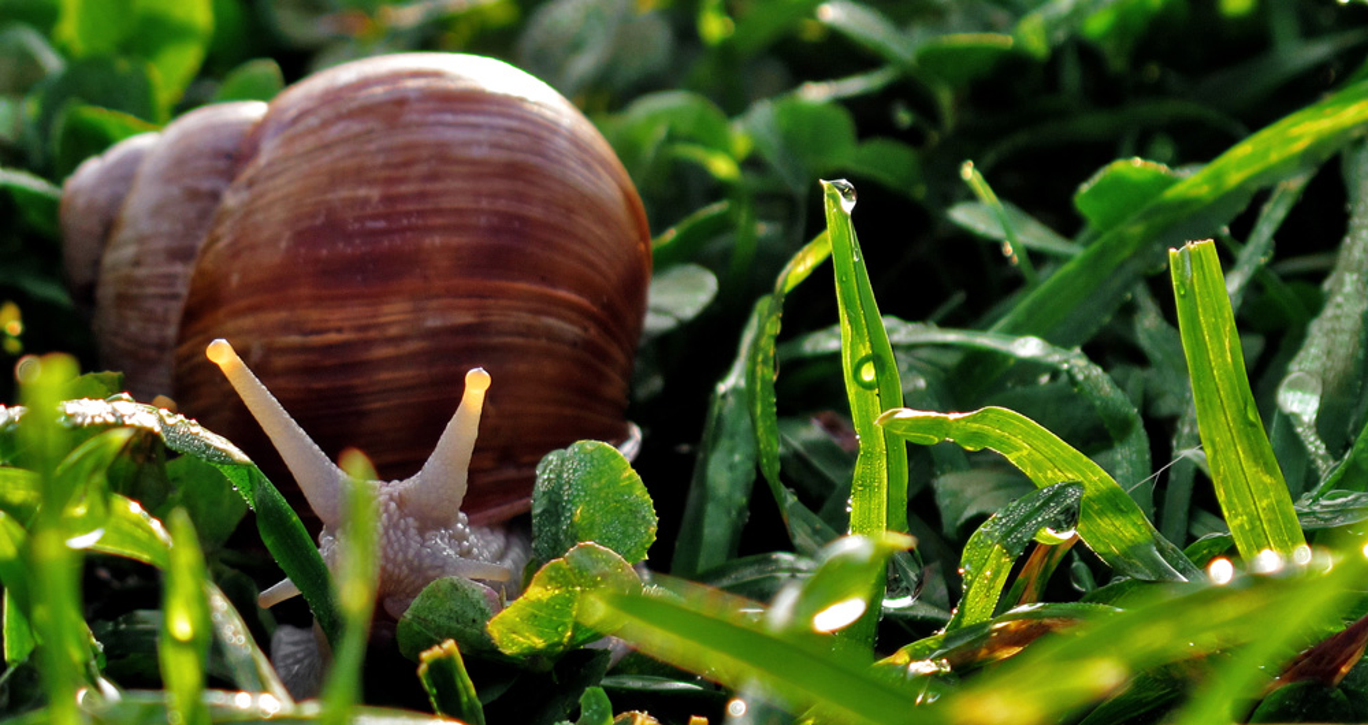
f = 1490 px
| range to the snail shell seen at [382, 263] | 10.5 cm |
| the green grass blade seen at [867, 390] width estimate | 0.3 cm |
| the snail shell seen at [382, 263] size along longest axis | 4.3 cm |
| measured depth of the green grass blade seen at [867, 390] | 8.9 cm |
